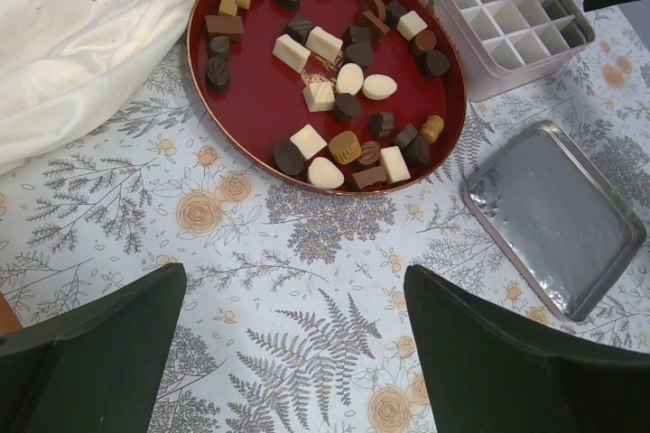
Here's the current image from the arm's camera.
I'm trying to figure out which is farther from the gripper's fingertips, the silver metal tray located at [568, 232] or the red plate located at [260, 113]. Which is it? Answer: the silver metal tray
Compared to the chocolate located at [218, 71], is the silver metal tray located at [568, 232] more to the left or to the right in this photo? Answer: right
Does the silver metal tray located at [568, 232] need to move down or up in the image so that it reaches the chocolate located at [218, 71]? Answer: up
